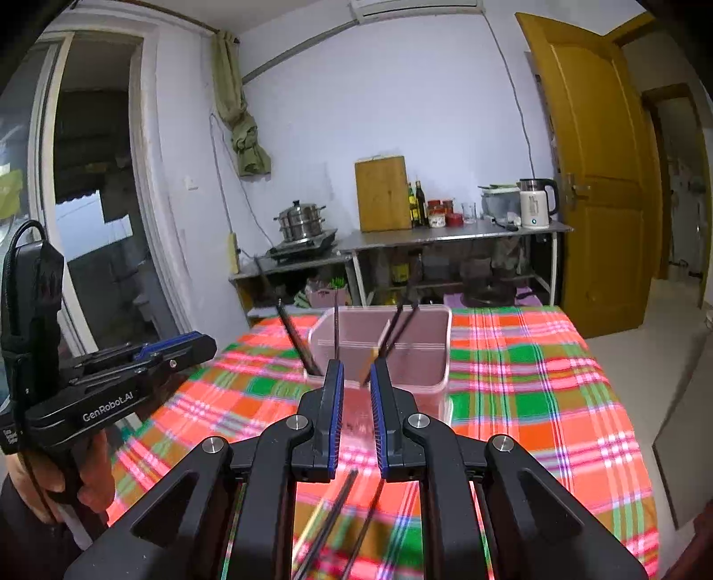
Pixel (469, 256) has a depth from the camera of 5.0ft.
Pixel (447, 212) has a depth from the camera of 4.9ft.
Pixel (153, 374) has a depth from the camera of 0.4ft.
